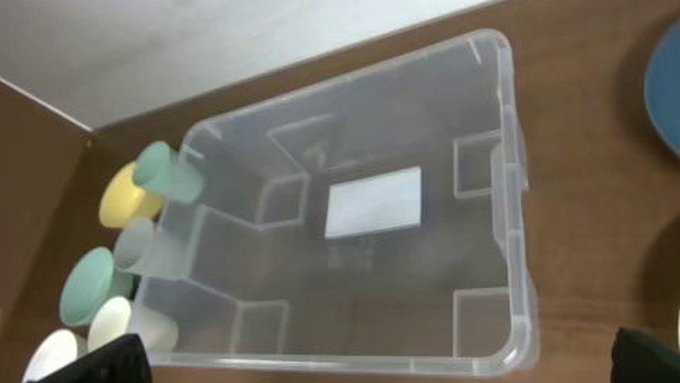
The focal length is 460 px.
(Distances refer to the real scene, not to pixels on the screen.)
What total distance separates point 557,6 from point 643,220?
0.287m

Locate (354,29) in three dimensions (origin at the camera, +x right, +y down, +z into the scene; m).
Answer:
(0.022, -0.241, 0.681)

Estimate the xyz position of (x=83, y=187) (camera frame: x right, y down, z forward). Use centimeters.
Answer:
(-53.1, -0.7, 98.6)

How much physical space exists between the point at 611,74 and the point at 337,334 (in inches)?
15.45

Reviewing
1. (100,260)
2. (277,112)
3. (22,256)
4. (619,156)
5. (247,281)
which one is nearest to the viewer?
(619,156)

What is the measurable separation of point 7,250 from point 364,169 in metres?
0.772

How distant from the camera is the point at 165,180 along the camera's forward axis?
0.686m

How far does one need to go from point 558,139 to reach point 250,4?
470 millimetres

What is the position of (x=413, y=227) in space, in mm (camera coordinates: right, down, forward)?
(81, 39, 497)

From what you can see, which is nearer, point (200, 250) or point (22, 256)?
point (200, 250)

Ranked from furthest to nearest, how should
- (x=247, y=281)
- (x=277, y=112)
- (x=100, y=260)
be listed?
(x=100, y=260) → (x=247, y=281) → (x=277, y=112)

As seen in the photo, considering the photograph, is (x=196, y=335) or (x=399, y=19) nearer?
(x=196, y=335)

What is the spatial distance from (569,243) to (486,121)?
0.153 metres

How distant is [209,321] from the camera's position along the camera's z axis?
0.540 m

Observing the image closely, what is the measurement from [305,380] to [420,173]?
257 millimetres

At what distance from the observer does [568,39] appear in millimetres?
498

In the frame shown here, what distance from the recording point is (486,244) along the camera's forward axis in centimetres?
44.4

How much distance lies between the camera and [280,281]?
568 millimetres

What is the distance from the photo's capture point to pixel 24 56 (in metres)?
0.884

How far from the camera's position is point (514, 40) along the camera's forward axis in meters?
0.538

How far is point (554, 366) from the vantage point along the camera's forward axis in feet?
1.205

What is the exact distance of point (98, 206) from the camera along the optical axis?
2.997ft

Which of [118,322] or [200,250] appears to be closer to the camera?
[200,250]
